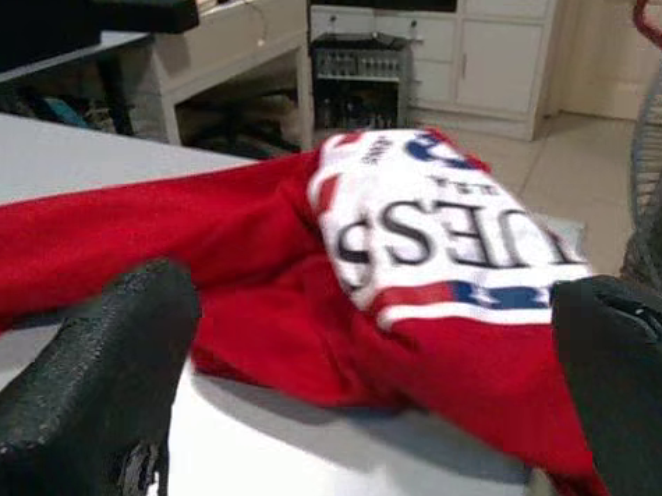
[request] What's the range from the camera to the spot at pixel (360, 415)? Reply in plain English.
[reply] 10.1 inches.
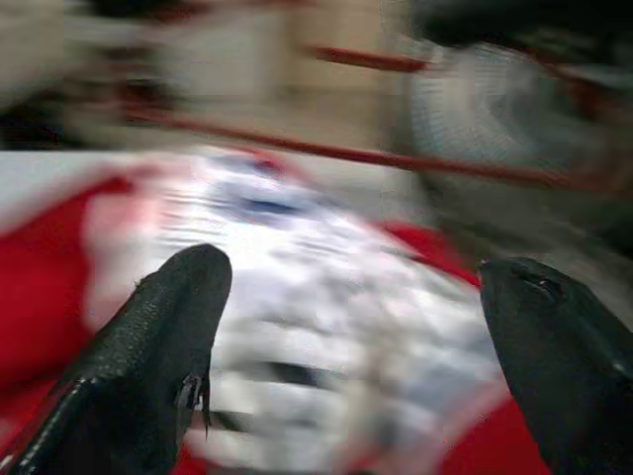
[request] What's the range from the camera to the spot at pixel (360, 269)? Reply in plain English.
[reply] 6.2 inches.
